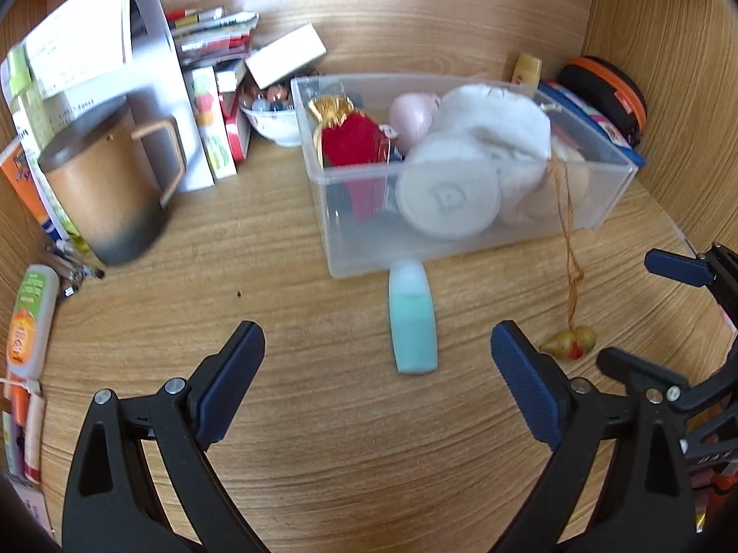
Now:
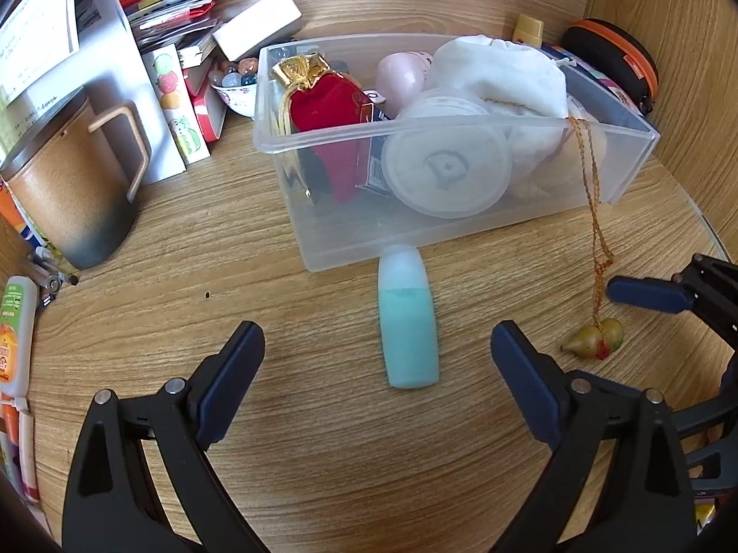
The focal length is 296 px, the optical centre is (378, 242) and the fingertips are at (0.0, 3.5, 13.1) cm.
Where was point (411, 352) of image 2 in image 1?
[416, 345]
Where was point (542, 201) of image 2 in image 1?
[528, 227]
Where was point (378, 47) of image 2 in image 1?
[392, 85]
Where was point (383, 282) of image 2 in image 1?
[393, 288]
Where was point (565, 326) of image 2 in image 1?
[544, 331]
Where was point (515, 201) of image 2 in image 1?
[504, 227]
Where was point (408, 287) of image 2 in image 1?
[413, 294]
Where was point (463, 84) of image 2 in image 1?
[464, 128]
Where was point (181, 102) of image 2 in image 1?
[215, 121]
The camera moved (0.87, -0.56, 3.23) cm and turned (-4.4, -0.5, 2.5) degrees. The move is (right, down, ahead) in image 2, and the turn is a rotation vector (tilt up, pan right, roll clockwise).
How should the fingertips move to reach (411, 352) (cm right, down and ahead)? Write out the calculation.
Same point in image 1: (416, 345)
Lens distortion: small
Without the rotation = (416, 345) rotated by (4.4, 0.5, -2.5) degrees = (422, 318)
Shift in y = 318 - 352 = -34 px
Pixels from centre = 318 - 242 = 76 px
Depth = (focal length * move down - pixels from centre * move ahead) / shift = (296 * (-0.56) - 76 * 3.23) / (-34) = (-165.76 - 245.48) / (-34) = -411.24 / (-34) = 12.1 cm
Right of the camera ~ 1.4 cm
Down from the camera ~ 4.7 cm
Offset = (right, down, depth) - fingertips = (1.4, 4.7, 12.1) - (0.0, 3.5, 13.1) = (1.4, 1.2, -1.0) cm
Between the fingers? yes
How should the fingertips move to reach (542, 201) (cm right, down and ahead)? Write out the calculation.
Same point in image 1: (528, 227)
Lens distortion: too large to triangulate
Depth by eye ~ 15.4 cm
Right of the camera ~ 9.7 cm
Down from the camera ~ -2.4 cm
Offset = (right, down, depth) - fingertips = (9.7, -2.4, 15.4) - (0.0, 3.5, 13.1) = (9.7, -5.9, 2.3) cm
Between the fingers? no
